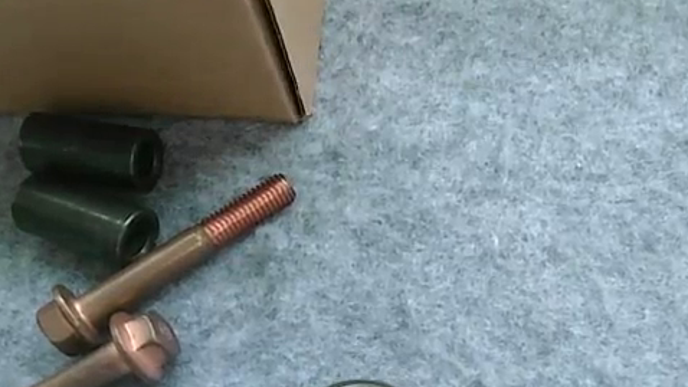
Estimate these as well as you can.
Query: Give me the depth of the loose bolts at pixel (167, 263). Report lengths in mm. No need to be exact. Leave out the unit.
Result: 176
Query: I'm curious how wide the loose sleeves at pixel (92, 150) is. Report lengths in mm. No need to be exact. Leave out the unit.
Result: 16
